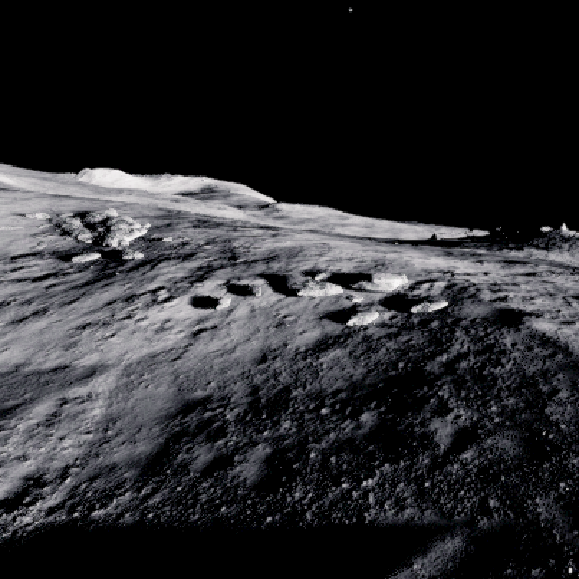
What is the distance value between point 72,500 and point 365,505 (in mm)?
4711

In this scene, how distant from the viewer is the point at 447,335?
12051 millimetres

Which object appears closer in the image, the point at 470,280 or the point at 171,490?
the point at 171,490

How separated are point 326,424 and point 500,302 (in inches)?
320

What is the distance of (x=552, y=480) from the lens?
7.17 metres

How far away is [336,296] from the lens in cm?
1448

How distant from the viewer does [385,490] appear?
7.06 meters

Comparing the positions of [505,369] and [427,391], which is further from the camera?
[505,369]

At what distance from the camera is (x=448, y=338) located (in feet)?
39.0

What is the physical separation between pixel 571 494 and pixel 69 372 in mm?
10259

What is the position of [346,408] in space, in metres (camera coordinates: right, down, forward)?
(1.11, 2.39, 9.16)

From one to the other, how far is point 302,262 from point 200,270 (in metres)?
3.98

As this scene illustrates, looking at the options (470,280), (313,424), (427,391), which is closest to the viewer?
(313,424)

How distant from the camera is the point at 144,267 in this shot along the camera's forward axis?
16.4 m

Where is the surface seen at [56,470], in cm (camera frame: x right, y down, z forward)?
(-417, 324, 751)

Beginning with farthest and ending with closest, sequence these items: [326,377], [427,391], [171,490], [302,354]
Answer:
[302,354] > [326,377] > [427,391] > [171,490]

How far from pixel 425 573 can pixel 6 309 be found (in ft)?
45.0

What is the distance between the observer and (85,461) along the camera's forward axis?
307 inches

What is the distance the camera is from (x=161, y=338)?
1228 centimetres

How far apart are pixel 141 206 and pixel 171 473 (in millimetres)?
24550

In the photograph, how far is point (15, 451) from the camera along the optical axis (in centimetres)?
778

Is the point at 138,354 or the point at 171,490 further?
the point at 138,354

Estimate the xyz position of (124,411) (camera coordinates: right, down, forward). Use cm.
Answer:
(-354, 261, 926)
